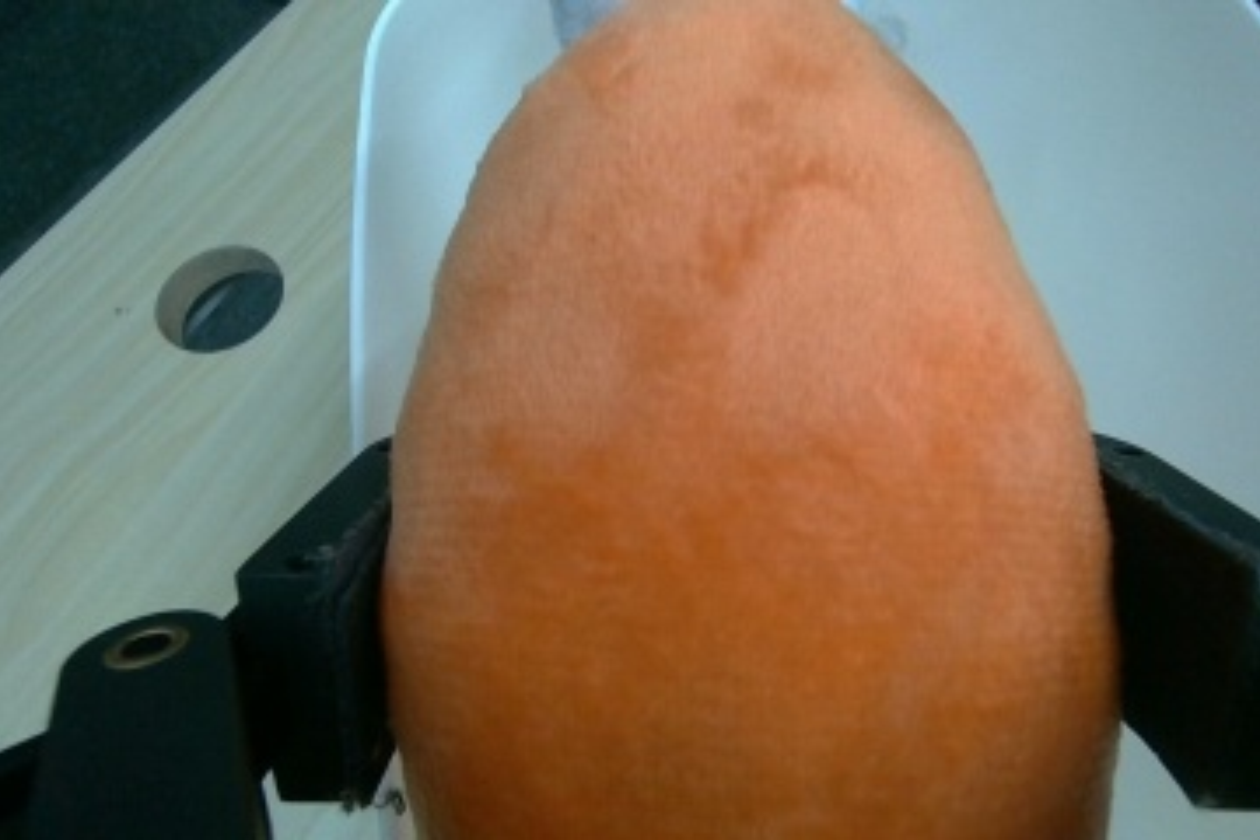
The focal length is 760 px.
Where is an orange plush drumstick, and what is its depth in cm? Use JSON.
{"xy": [747, 586], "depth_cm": 6.1}
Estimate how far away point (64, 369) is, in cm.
28.3
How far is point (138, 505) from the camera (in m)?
0.263
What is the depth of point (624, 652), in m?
0.061
